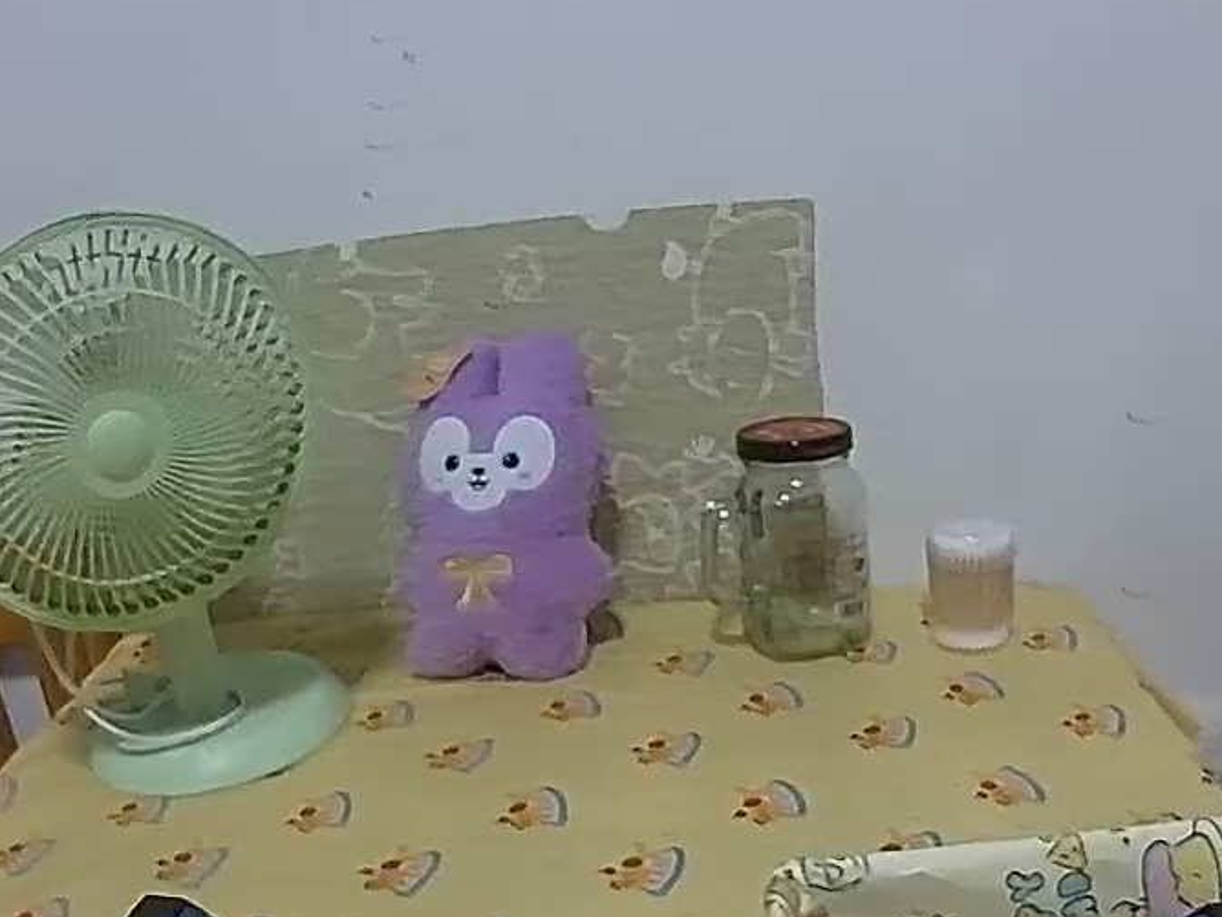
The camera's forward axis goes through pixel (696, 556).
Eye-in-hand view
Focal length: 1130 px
### Please provide the camera-relative position of the green desk fan as an (x, y, z) triple in centimeters, using the convention x right, y down, z forward.
(-28.4, -8.8, 49.1)

### What are the coordinates, in centimeters, of the purple plush toy in a camera-centered frame with axes x right, y down, z forward?
(-11.1, -0.6, 69.9)

